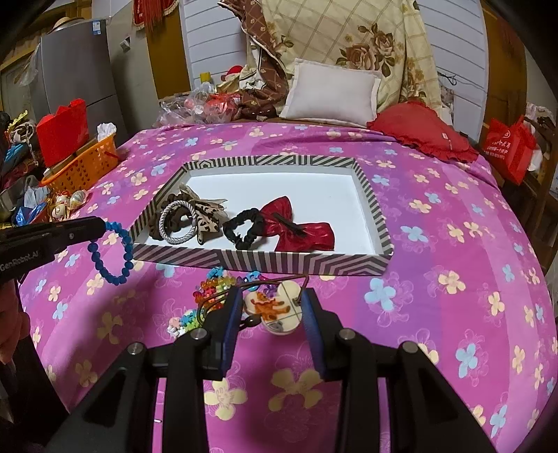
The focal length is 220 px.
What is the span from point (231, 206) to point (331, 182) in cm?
17.3

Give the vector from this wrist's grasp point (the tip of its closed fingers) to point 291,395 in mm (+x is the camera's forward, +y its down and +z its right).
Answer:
(9, 91, 17)

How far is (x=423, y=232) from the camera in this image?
0.820 feet

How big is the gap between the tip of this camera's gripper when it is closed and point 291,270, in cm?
9.2

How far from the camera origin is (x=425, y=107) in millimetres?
575

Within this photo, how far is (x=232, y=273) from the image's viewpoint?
0.23 meters

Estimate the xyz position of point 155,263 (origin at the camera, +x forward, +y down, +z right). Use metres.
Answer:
(0.251, 0.033, -0.151)

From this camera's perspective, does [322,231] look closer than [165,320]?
No

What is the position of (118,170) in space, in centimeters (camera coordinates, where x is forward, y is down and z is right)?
(54.4, -22.3, -49.2)

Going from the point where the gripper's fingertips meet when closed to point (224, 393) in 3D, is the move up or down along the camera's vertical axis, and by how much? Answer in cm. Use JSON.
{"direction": "down", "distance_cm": 9.4}

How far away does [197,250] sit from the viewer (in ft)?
0.70

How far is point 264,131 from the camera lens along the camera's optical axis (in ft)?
1.87

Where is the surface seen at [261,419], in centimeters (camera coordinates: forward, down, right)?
(12.4, 14.4, -0.6)

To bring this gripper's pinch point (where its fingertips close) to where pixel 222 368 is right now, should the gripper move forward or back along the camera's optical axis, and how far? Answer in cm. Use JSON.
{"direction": "back", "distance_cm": 6.3}

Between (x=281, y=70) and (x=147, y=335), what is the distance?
42.34 inches

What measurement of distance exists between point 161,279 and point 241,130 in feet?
1.78

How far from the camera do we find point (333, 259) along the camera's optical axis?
0.20m

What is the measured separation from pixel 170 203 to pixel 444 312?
1.269 ft

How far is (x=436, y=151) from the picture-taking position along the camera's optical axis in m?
0.43

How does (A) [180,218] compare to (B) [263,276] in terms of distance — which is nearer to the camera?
(B) [263,276]

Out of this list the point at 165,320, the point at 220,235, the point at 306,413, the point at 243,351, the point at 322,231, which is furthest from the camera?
the point at 220,235

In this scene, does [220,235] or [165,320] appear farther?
[220,235]

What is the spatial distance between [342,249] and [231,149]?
36.2 cm

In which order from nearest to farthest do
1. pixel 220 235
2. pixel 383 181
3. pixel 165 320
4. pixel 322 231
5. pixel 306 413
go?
pixel 306 413, pixel 165 320, pixel 322 231, pixel 220 235, pixel 383 181

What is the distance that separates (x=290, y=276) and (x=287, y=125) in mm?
543

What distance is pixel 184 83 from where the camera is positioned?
1039mm

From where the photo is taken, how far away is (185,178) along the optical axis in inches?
15.28
